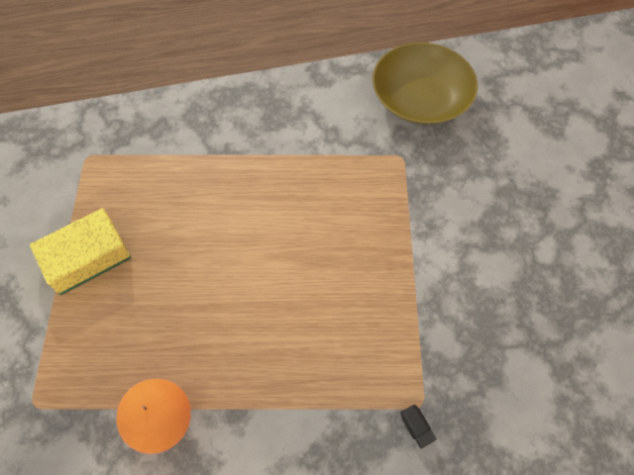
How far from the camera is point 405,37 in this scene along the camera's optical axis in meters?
1.962

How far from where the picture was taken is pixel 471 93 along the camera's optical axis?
81.9 cm

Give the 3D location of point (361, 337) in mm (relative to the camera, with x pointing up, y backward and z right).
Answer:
(-116, -683, 51)

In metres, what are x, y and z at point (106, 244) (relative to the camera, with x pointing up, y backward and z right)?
(-0.009, -0.695, -0.246)

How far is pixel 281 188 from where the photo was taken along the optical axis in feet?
2.548

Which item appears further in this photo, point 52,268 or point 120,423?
point 52,268

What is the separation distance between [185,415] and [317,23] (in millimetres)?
1662

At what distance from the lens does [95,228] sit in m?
0.705

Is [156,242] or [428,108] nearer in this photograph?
[156,242]

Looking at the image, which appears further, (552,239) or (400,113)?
(400,113)

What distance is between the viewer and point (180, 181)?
781mm

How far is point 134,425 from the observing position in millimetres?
575

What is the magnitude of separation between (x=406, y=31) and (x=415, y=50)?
47.40 inches

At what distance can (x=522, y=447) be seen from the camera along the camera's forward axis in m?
0.628

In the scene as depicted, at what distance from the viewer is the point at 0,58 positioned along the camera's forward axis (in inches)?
75.30

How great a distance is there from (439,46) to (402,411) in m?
0.515

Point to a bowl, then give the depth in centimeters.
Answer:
(424, 83), 85.5 centimeters

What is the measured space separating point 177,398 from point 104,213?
0.829 feet
